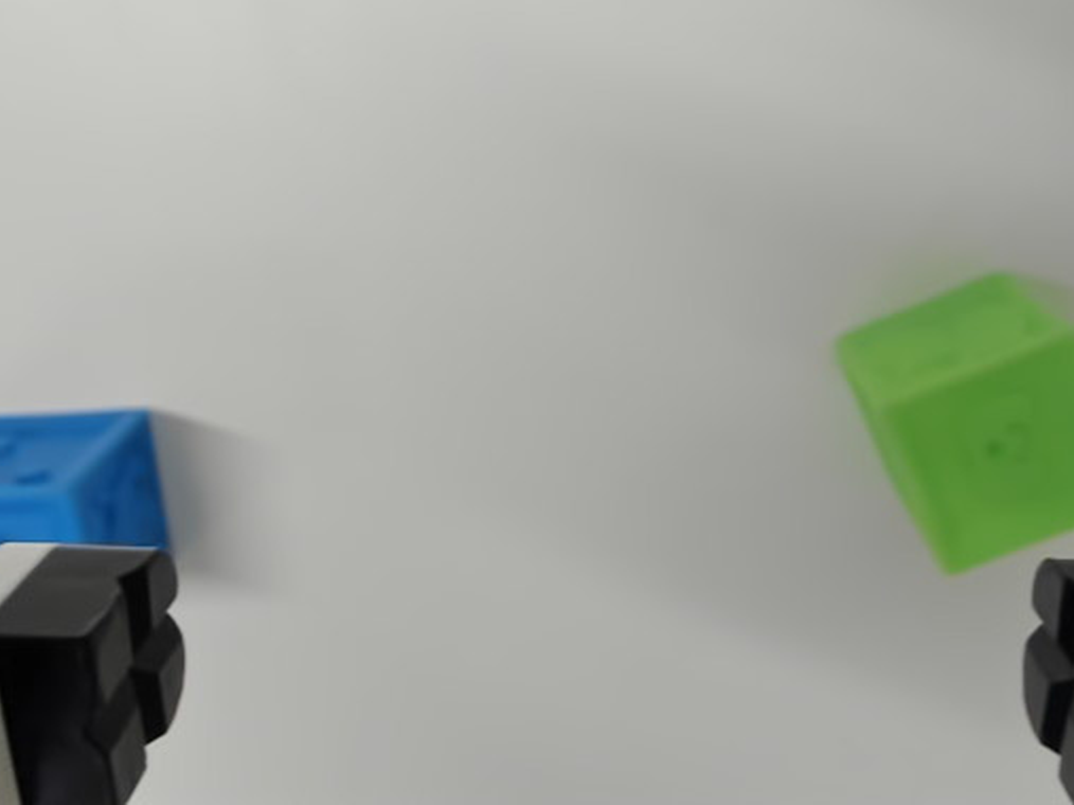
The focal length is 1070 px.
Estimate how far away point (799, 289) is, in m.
0.319
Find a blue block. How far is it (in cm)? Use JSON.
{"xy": [62, 477], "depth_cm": 28.4}
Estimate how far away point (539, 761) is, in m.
0.363
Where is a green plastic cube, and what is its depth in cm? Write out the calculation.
Pixel: (979, 392)
Endpoints: (941, 297), (1037, 539)
Size in pixels = sqrt((1037 - 941)^2 + (539 - 297)^2) = 260 px
Physical size: about 7.2 cm
Distance = focal length * physical size / size in pixels = 1070 * 7.2 / 260 = 29.6 cm
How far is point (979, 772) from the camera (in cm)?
36.8
